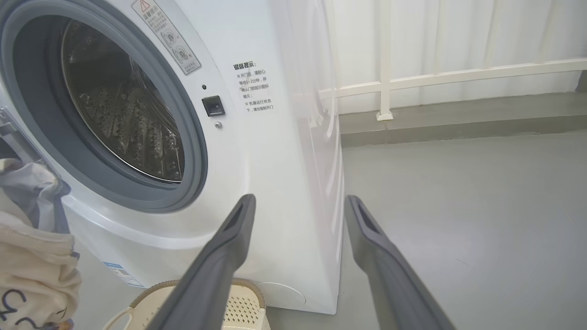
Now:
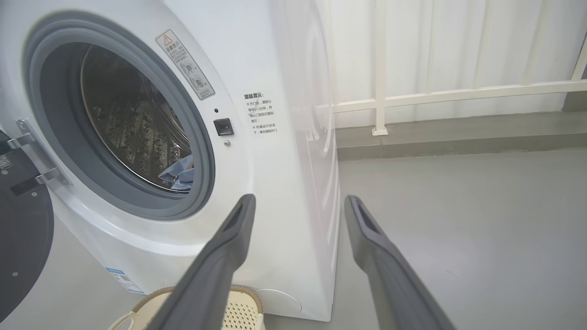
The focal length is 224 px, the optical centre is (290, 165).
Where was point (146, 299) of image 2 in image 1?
[145, 294]
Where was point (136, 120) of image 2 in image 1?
[128, 108]
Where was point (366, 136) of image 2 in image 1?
[370, 122]
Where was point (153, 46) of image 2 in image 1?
[130, 14]
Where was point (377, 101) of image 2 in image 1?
[381, 83]
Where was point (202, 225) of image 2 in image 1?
[197, 217]
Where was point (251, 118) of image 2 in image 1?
[243, 93]
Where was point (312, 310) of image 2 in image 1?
[317, 302]
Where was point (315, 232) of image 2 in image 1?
[319, 221]
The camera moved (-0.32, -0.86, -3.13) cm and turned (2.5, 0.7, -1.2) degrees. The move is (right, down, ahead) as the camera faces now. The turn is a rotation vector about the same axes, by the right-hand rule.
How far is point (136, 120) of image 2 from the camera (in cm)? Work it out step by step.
Same point in image 1: (128, 108)
Lens distortion: small
Without the rotation = (128, 108) rotated by (-2.5, -0.7, 1.2) degrees = (127, 114)
Parallax in x = 127 − 136 = -9 px, too small to triangulate
Depth ≈ 59.1 cm
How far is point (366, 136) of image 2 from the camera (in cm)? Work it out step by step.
Same point in image 1: (370, 122)
Lens distortion: small
Without the rotation = (370, 122) rotated by (-2.5, -0.7, 1.2) degrees = (367, 134)
Parallax in y = 134 − 136 = -2 px, too small to triangulate
Depth ≈ 104.1 cm
